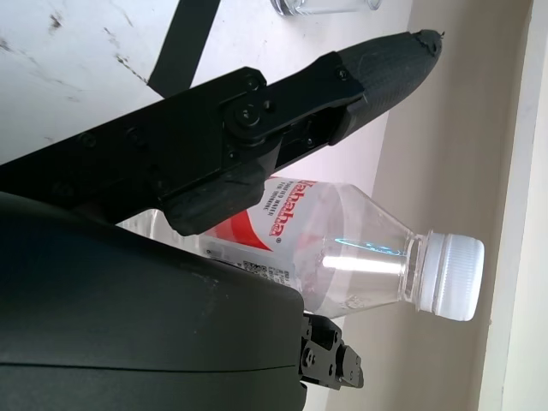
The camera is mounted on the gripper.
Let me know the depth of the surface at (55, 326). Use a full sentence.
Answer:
The surface at (55, 326) sits 49 millimetres from the camera.
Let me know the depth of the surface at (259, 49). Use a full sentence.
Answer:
From the lens, the surface at (259, 49) is about 284 millimetres away.
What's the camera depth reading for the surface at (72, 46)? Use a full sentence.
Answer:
The camera sees the surface at (72, 46) at a depth of 153 millimetres.
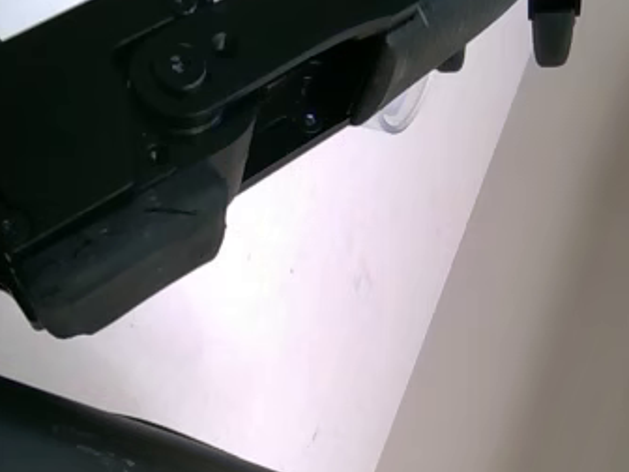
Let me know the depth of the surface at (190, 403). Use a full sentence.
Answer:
The surface at (190, 403) sits 336 millimetres from the camera.
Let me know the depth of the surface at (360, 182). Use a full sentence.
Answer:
From the lens, the surface at (360, 182) is about 466 millimetres away.
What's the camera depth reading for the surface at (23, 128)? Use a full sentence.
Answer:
The camera sees the surface at (23, 128) at a depth of 75 millimetres.
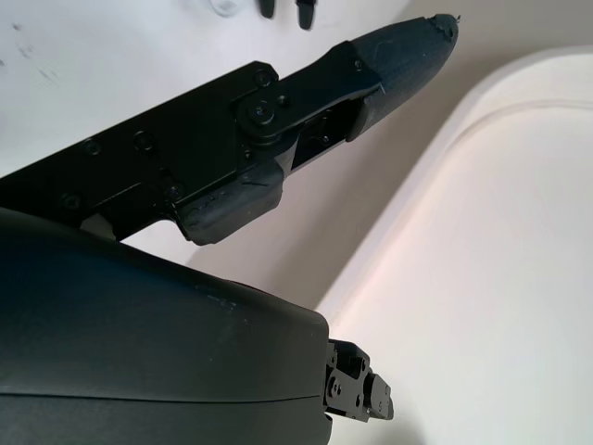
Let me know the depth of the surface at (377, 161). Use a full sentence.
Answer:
The surface at (377, 161) sits 886 millimetres from the camera.
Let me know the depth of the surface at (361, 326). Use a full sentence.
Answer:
From the lens, the surface at (361, 326) is about 836 millimetres away.
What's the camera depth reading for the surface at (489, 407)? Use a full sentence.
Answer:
The camera sees the surface at (489, 407) at a depth of 735 millimetres.
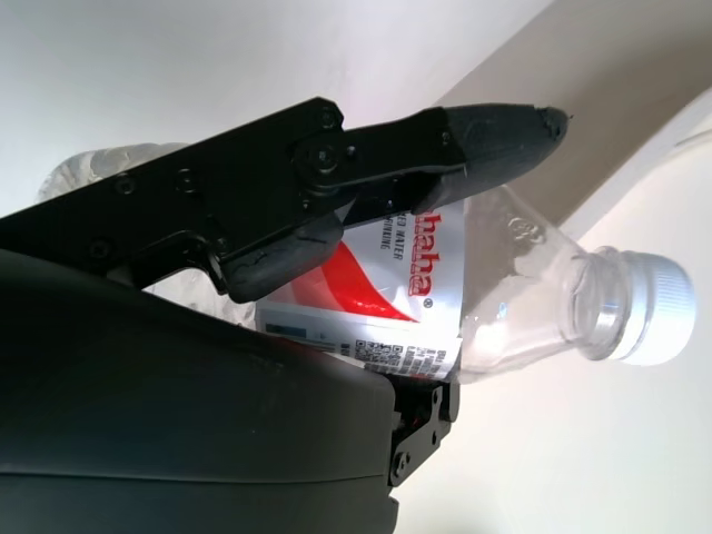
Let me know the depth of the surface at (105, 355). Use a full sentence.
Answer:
The surface at (105, 355) sits 51 millimetres from the camera.
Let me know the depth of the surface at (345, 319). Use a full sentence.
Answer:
From the lens, the surface at (345, 319) is about 99 millimetres away.
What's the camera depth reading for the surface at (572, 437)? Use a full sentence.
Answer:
The camera sees the surface at (572, 437) at a depth of 662 millimetres.
